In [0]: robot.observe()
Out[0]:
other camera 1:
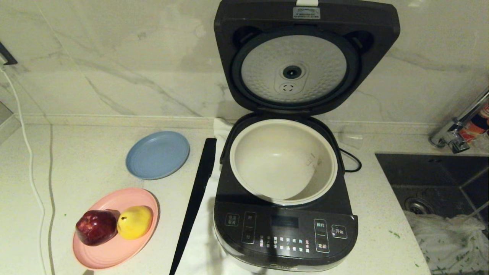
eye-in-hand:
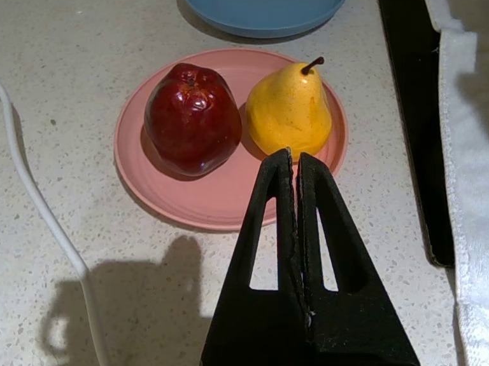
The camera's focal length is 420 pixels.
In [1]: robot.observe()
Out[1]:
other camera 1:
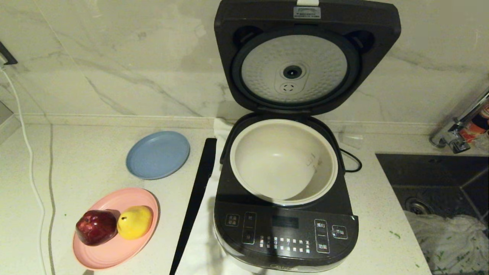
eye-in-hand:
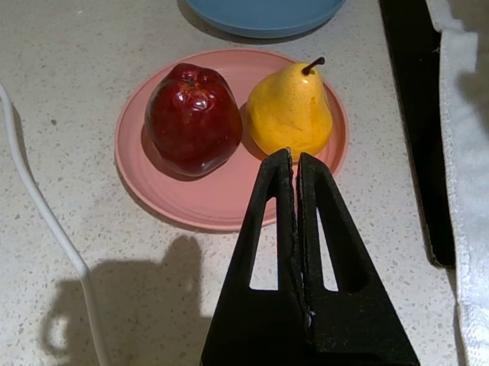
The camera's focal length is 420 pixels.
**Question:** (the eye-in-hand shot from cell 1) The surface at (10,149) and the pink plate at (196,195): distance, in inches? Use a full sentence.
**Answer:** In the real scene, the surface at (10,149) and the pink plate at (196,195) are separated by 6.4 in, point to point.

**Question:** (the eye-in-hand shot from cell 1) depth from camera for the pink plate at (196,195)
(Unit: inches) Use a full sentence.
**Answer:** Seen from the camera, the pink plate at (196,195) lies at a depth of 12.0 in.

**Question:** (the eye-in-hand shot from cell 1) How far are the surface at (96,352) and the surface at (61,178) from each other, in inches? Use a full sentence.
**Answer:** From the surface at (96,352) to the surface at (61,178) it is 5.4 in.

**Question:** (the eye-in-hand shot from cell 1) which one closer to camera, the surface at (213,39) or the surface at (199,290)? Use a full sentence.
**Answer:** Of the surface at (213,39) and the surface at (199,290), the shallower in depth is the surface at (199,290).

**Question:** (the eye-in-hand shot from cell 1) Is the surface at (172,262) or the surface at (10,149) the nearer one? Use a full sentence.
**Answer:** Measured from the camera, the closer of the surface at (172,262) and the surface at (10,149) is the surface at (172,262).

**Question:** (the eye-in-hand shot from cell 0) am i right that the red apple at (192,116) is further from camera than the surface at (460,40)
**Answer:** nope

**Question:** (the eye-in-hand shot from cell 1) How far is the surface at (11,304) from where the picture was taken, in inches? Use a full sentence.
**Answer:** The depth of the surface at (11,304) is 10.5 in.

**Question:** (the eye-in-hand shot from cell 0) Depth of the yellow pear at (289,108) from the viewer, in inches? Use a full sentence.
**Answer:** The distance from the camera to the yellow pear at (289,108) is 11.0 in.

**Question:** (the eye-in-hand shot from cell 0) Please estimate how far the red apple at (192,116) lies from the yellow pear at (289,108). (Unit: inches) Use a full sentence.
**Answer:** Measured in 3D, the distance from the red apple at (192,116) to the yellow pear at (289,108) is 2.6 in.

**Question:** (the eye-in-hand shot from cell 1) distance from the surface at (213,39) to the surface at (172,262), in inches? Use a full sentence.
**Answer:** The direct distance between the surface at (213,39) and the surface at (172,262) works out to 9.6 in.

